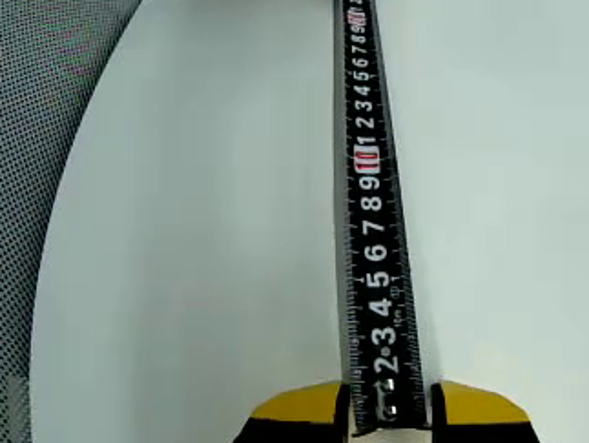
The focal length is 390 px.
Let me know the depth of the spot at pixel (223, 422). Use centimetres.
Around 14.0 cm
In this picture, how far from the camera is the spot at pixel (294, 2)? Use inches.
Around 8.9 in
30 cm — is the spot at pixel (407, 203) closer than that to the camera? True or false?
True
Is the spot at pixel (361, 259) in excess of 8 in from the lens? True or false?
False
